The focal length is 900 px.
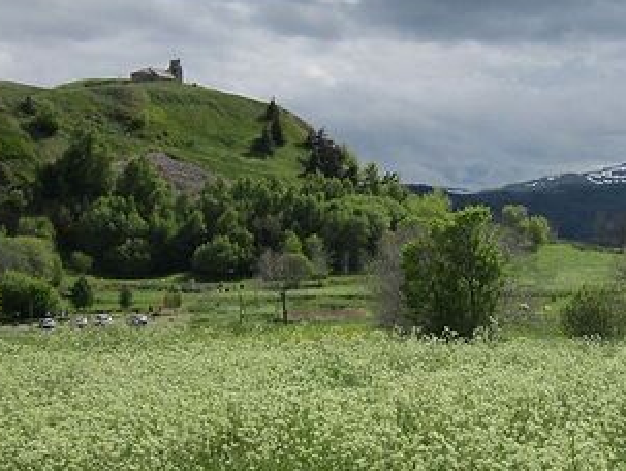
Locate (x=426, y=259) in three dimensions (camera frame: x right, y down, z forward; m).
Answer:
(6.03, 1.29, 47.21)

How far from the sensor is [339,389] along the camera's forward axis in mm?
22290

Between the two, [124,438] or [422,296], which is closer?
[124,438]

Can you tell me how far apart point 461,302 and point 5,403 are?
27.6m

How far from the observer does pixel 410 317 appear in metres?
49.4

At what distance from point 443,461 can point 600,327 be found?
36.7 m

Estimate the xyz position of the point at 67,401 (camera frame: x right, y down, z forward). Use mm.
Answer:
(-5647, 3913, 22319)

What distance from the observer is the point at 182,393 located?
21.6 m

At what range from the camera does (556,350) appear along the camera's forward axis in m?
30.9

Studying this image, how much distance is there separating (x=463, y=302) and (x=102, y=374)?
23.1 metres

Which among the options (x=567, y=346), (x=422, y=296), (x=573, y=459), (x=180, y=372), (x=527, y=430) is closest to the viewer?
(x=573, y=459)

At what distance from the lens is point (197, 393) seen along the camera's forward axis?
21791 mm

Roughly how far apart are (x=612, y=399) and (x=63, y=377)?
16674 millimetres

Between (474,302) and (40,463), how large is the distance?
33.1 m

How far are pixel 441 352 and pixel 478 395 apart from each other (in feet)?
38.2

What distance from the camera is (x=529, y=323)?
5758cm

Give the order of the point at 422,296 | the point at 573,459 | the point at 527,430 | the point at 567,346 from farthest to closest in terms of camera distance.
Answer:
1. the point at 422,296
2. the point at 567,346
3. the point at 527,430
4. the point at 573,459

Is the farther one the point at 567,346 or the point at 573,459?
the point at 567,346

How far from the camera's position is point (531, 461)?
1243 cm

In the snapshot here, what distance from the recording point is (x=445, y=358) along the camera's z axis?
96.8 ft

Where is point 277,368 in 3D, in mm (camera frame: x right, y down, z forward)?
(-942, 3848, 26376)

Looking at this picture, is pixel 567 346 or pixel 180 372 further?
pixel 567 346

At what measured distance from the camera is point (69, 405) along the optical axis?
70.1 feet
